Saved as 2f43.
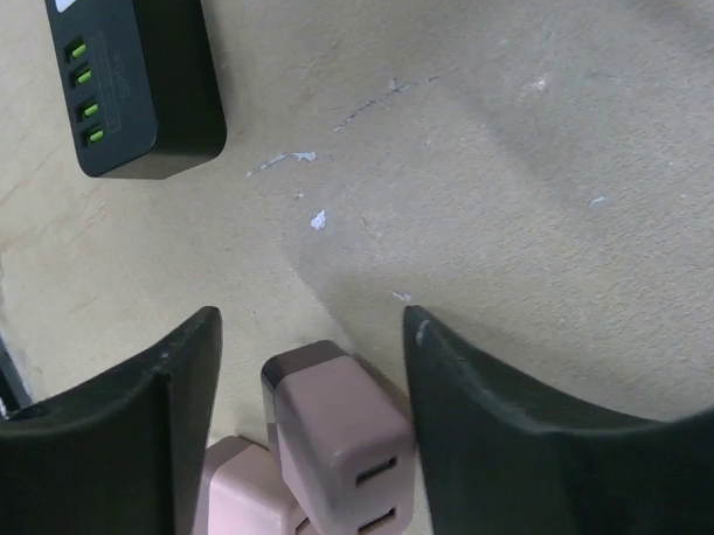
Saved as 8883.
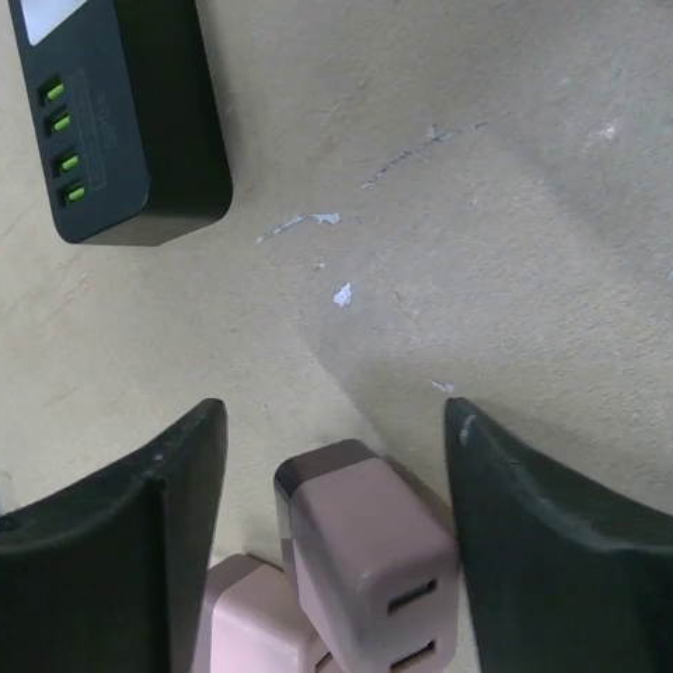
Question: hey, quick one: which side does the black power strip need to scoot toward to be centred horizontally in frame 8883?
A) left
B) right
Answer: B)

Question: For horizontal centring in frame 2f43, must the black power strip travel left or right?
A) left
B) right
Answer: B)

